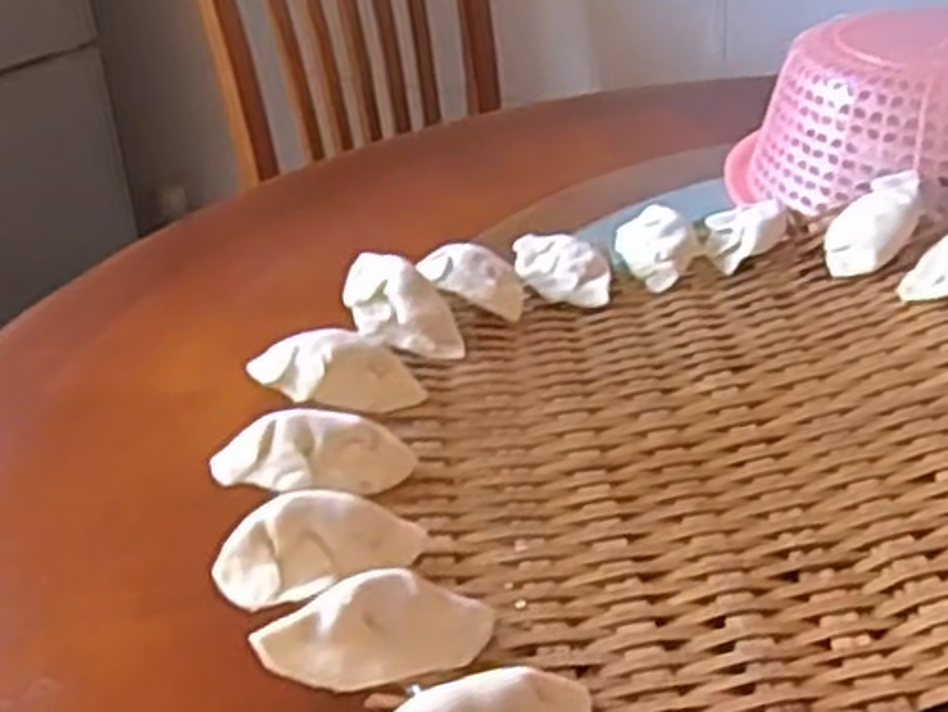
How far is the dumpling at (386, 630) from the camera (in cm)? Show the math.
Opposite edges: (255, 654), (487, 605)
Actual size: about 7.8 cm
Size in the image = sqrt((487 - 255)^2 + (654 - 605)^2) = 237 px
Focal length: about 1120 px
Distance = focal length * actual size / size in the image = 1120 * 7.8 / 237 = 36.9 cm
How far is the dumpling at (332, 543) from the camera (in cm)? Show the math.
Opposite edges: (218, 593), (421, 527)
Actual size: about 7.7 cm
Size in the image = sqrt((421 - 218)^2 + (593 - 527)^2) = 213 px
Distance = focal length * actual size / size in the image = 1120 * 7.7 / 213 = 40.5 cm
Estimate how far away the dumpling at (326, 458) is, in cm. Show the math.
Opposite edges: (213, 455), (417, 463)
Actual size: about 8.3 cm
Size in the image = sqrt((417 - 213)^2 + (463 - 455)^2) = 204 px
Distance = focal length * actual size / size in the image = 1120 * 8.3 / 204 = 45.6 cm
